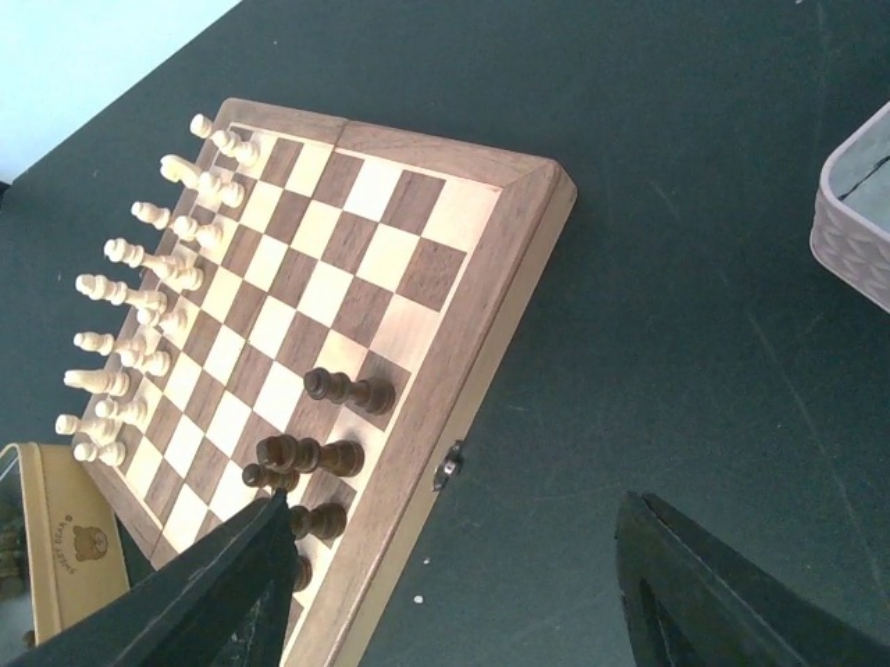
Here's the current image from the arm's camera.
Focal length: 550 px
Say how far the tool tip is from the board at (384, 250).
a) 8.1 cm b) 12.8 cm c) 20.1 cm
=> c)
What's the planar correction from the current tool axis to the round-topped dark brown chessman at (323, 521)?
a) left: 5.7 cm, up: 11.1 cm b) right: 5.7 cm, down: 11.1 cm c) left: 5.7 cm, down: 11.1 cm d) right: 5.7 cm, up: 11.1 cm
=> c)
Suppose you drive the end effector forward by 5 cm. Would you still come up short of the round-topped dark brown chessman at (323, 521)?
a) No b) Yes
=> b)
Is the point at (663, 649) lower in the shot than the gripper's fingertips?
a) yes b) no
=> a)
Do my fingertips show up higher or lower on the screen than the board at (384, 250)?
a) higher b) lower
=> b)
